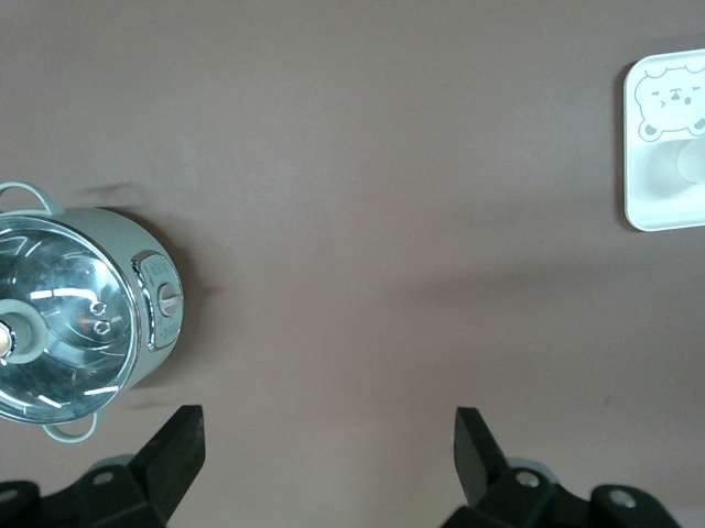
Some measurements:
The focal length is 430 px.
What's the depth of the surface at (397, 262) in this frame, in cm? 58.8cm
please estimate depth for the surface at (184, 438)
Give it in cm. 13.5cm
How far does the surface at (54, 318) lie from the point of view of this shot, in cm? 48.7cm
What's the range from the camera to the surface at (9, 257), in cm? 46.9cm
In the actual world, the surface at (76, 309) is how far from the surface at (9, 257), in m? 0.088m
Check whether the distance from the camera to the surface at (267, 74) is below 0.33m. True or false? false
